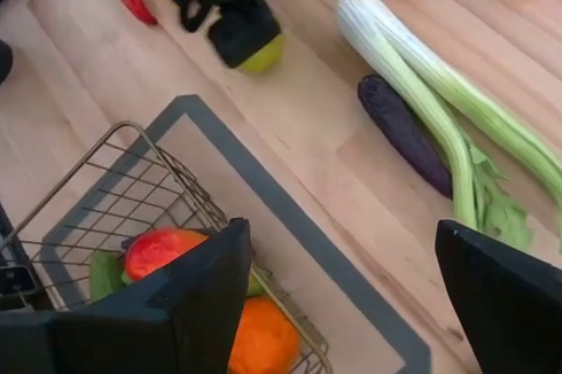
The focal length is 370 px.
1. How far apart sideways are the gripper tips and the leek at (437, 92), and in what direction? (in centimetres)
Right by 10.9 centimeters.
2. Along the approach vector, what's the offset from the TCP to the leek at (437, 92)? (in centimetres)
Approx. 27.2 centimeters.
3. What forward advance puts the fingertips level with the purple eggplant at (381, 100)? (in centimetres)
Approx. 27.7 centimeters.
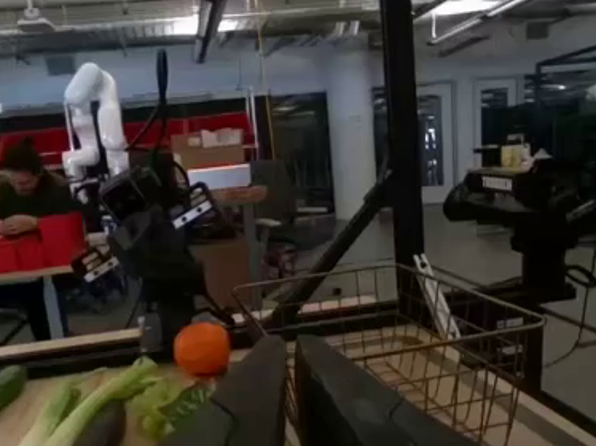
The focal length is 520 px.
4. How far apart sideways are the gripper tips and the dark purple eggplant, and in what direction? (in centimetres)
Left by 15.7 centimeters.
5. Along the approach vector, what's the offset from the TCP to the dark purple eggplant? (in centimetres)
Approx. 31.6 centimeters.
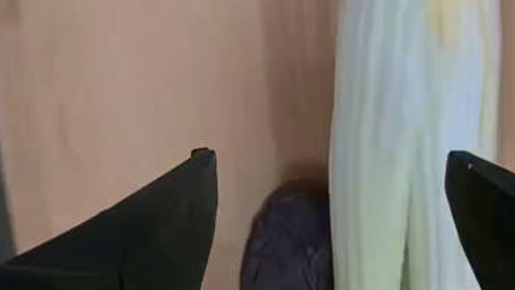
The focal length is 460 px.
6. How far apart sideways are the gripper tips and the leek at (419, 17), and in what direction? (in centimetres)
Right by 2.5 centimeters.
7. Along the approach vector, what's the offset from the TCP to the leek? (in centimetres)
Approx. 3.6 centimeters.
